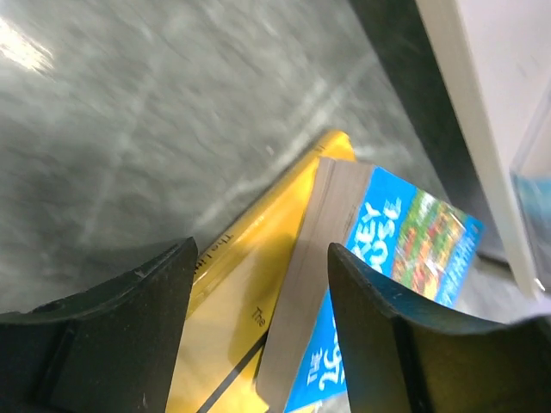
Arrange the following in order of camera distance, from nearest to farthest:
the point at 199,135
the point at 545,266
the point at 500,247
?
the point at 199,135
the point at 545,266
the point at 500,247

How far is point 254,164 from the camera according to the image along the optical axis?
168mm

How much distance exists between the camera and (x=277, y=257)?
17.4 centimetres

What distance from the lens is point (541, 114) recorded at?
225 mm

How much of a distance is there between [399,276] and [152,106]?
0.164 meters

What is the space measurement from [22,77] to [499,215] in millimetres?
295

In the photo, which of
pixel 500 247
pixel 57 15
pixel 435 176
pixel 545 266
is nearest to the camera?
pixel 57 15

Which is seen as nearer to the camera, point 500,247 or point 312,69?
point 312,69

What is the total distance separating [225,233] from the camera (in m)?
0.163

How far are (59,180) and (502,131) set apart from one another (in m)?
0.222

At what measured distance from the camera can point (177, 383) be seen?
0.152 meters

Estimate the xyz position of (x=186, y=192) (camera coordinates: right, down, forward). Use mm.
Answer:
(-39, -7, 148)

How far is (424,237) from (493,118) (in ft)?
0.257

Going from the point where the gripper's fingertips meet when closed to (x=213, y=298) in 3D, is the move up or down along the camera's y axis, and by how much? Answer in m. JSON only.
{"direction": "down", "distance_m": 0.023}

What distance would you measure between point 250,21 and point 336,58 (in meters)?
0.058

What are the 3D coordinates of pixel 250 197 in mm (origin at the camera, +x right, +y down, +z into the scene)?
(-12, -6, 171)

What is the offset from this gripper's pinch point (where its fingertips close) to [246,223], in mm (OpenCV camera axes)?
(-7, -11, 13)

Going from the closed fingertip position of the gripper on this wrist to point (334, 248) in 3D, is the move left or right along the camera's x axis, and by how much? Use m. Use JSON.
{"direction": "right", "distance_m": 0.030}

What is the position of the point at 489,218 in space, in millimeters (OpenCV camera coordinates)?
(259, 12, 401)

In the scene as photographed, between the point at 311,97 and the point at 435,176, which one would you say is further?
the point at 435,176

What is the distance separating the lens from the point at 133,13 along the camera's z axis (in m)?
0.119

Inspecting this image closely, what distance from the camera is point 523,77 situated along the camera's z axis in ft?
0.634

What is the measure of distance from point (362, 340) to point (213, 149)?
10.1 centimetres

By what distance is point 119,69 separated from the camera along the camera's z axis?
12.0cm

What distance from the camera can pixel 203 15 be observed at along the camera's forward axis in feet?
0.441

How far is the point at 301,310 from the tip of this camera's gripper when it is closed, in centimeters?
4.3

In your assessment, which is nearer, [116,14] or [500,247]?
[116,14]
